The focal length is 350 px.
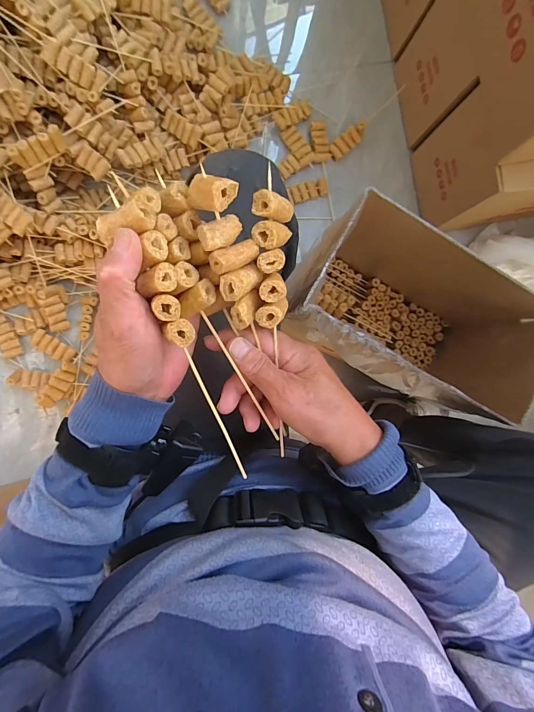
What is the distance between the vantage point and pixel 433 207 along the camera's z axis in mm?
796

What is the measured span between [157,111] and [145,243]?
68.0cm

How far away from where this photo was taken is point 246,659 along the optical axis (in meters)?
0.190

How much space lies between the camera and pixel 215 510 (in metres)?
0.321

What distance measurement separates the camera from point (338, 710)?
16.9cm

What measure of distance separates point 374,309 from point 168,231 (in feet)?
1.988

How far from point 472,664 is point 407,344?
61.7 centimetres

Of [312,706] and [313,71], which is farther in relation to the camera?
[313,71]

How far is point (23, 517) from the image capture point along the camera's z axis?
0.260m

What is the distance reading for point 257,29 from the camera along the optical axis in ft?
2.510

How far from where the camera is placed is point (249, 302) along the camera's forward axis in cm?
26.6

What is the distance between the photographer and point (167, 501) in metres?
0.342

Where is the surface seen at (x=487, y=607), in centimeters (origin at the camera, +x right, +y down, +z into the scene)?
(17.8, 20.3, 28.2)

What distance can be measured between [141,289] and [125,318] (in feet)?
0.098

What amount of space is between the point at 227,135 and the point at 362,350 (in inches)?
21.25

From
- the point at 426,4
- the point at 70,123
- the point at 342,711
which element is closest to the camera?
the point at 342,711

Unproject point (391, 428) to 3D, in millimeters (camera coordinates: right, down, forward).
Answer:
(103, 60, 291)

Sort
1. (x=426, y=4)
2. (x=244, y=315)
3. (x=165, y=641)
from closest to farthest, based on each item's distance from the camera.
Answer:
(x=165, y=641)
(x=244, y=315)
(x=426, y=4)

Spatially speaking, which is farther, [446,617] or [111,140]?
[111,140]

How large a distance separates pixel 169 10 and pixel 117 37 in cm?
13.6

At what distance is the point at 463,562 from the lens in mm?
289

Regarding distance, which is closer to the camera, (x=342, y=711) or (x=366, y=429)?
(x=342, y=711)

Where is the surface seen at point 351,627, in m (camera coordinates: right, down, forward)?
(0.054, 0.173, 0.223)
